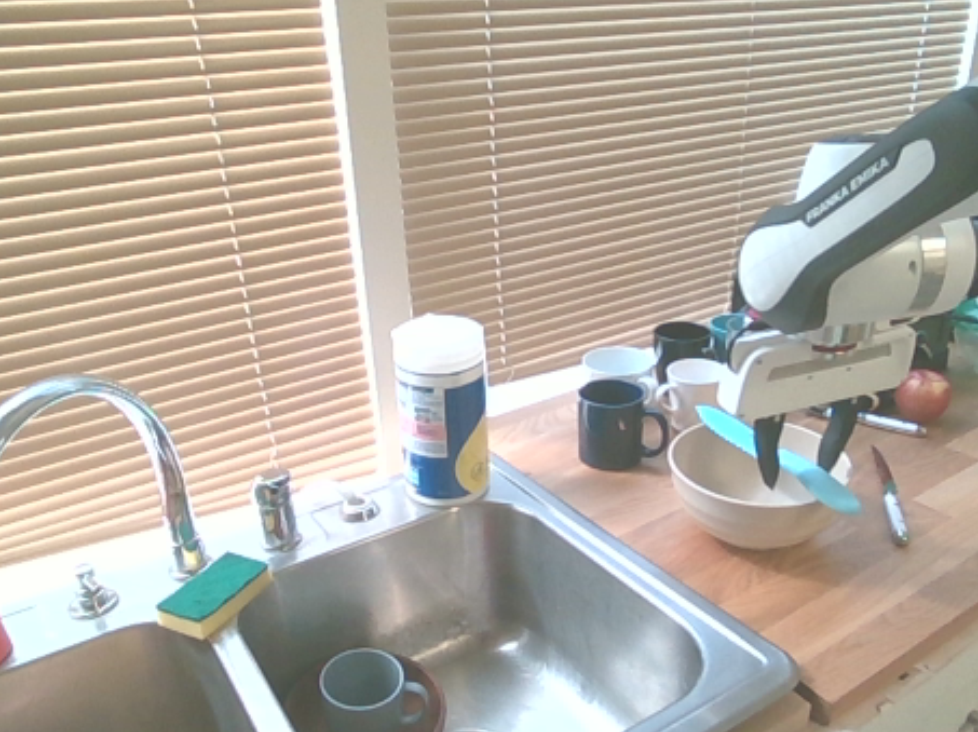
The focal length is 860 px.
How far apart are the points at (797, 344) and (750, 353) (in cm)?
4.8
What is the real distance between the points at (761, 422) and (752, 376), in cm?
6.4
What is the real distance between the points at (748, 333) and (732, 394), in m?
0.06
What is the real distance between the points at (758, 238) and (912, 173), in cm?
14.7
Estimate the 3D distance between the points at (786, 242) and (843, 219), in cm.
5.7
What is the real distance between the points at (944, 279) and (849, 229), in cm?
13.1
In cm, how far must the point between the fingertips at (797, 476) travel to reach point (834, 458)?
4.0
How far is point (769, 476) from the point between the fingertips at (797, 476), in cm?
4.8
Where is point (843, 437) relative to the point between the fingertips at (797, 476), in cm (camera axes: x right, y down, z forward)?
3.8, -4.2, -2.1
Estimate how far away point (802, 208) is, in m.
0.61
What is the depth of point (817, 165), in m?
0.72
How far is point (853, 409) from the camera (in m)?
0.86
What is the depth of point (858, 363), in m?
0.82
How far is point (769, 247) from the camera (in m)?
0.64
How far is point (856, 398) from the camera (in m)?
0.85
